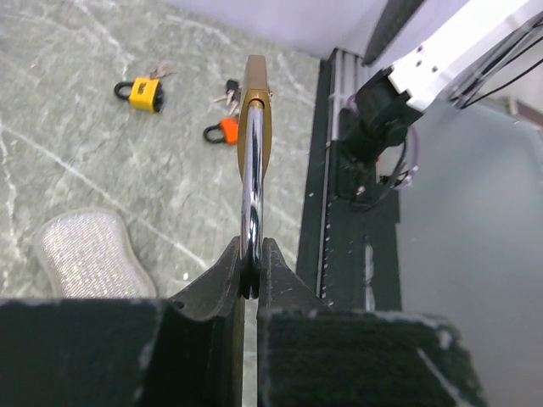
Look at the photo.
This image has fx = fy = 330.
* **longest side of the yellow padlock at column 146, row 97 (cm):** 7.3
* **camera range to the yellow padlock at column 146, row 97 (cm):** 47.4
